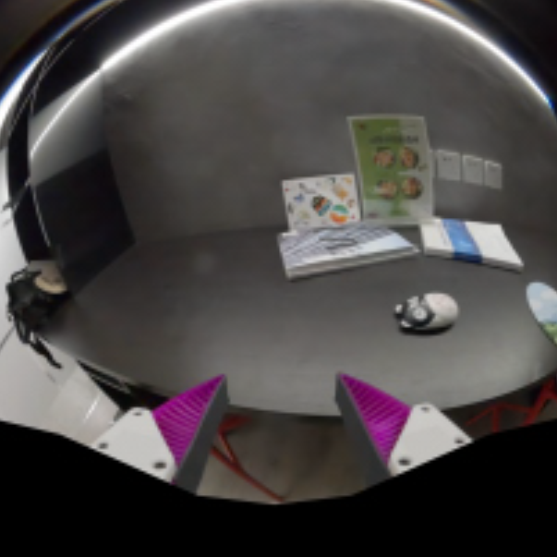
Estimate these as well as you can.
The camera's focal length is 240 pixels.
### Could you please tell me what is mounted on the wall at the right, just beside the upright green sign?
Three pale wall plates

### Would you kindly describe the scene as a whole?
A gripper with two magenta-lined fingers faces a dark table set against a grey wall. Printed materials and a small pale, mouse-shaped object are on the table, with a dark strappy item at the left edge. Red metal legs are partly visible below, and a bright strip of light curves across the top.

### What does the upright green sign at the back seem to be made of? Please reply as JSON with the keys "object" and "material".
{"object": "upright green sign", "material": "paper or card, possibly in a clear plastic holder"}

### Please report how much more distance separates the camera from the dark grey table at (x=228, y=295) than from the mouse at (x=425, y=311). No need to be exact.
The dark grey table at (x=228, y=295) is 0.17 m farther back.

